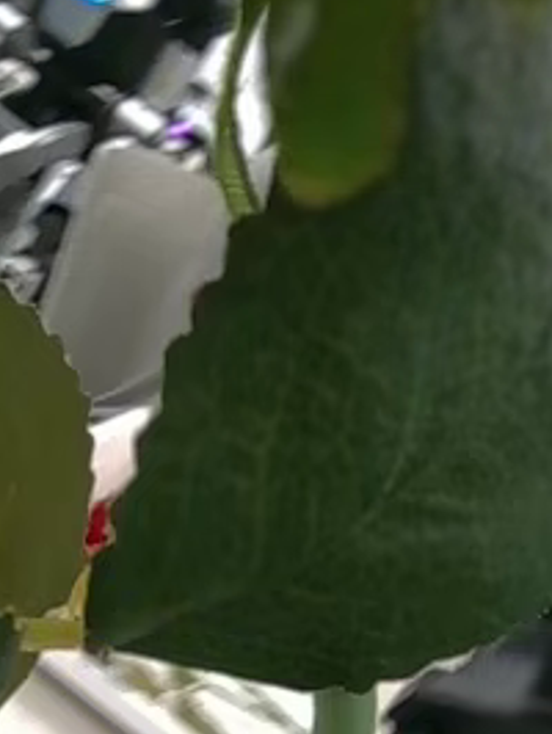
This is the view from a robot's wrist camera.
Q1. If I'm looking through this camera, how far away is the point at (542, 727) in centimeters? Answer in a sentence.
A1. The camera is 36 centimetres from the point at (542, 727).

Q2. If I'm looking through this camera, how far away is the point at (4, 158) in centimeters? Answer in a sentence.
A2. The camera is 221 centimetres from the point at (4, 158).

Q3. If I'm looking through this camera, how far away is the point at (34, 100) in centimeters? Answer in a sentence.
A3. The camera is 232 centimetres from the point at (34, 100).

